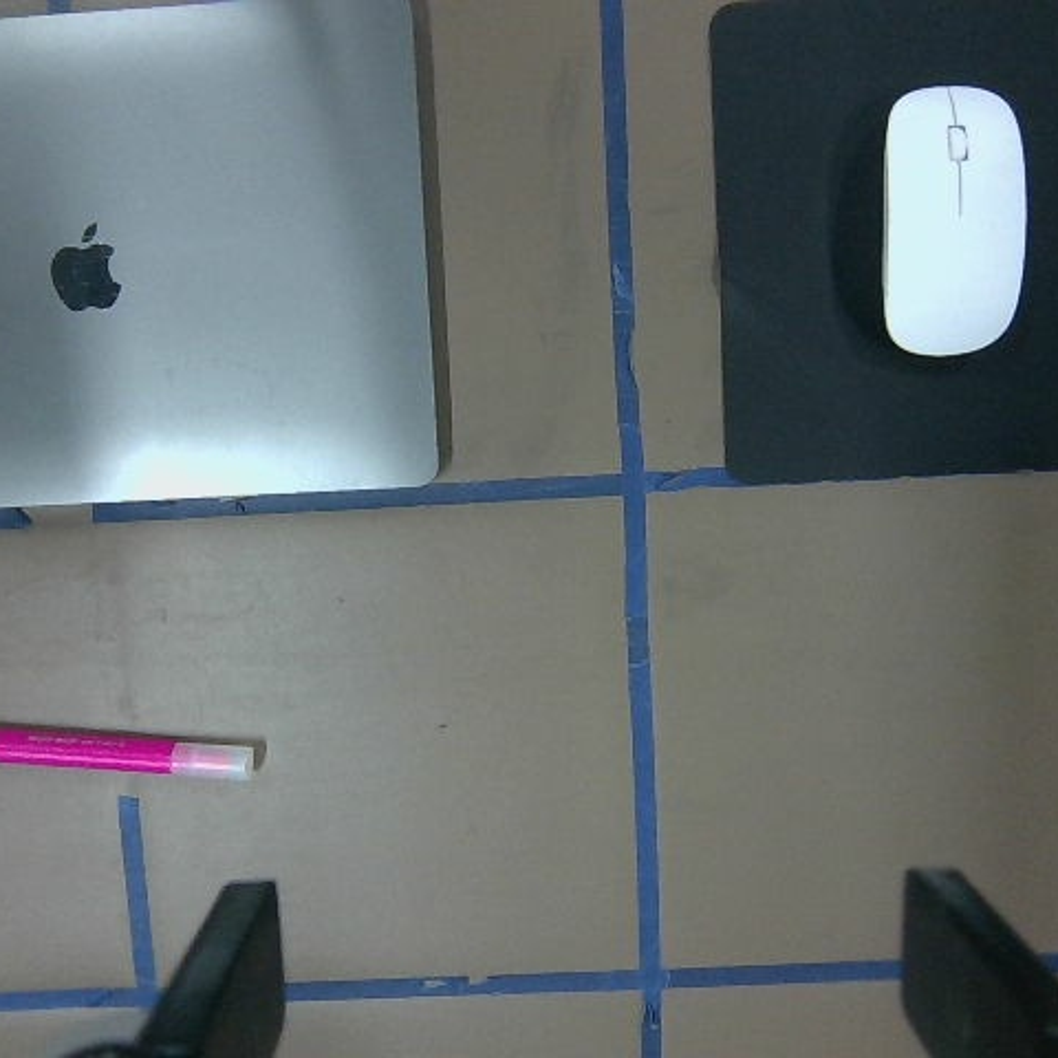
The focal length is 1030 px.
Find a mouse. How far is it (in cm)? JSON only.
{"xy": [955, 221], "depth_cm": 42.9}
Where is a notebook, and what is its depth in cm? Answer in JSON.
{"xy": [109, 245], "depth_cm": 45.5}
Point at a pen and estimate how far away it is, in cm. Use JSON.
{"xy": [113, 752], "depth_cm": 48.2}
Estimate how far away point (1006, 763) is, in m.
0.479
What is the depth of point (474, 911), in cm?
49.3
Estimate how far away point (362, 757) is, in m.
0.486
